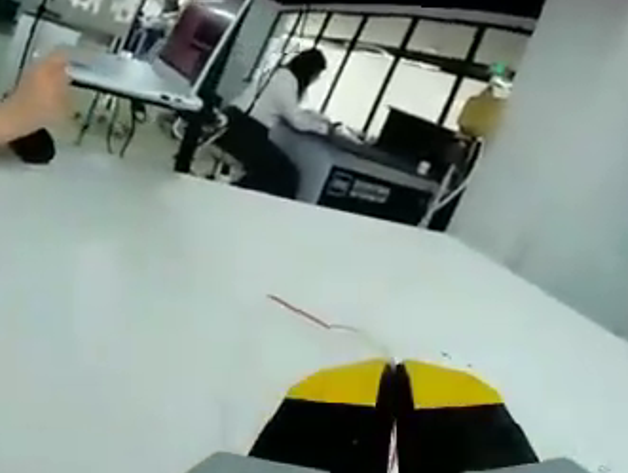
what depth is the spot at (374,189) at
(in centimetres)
250.0 centimetres
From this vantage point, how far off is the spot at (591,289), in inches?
82.8 inches
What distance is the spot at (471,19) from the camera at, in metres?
3.528 metres
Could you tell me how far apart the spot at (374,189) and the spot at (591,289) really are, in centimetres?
156.4 centimetres
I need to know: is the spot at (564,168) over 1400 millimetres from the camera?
yes
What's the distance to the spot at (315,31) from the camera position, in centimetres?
539.5 centimetres
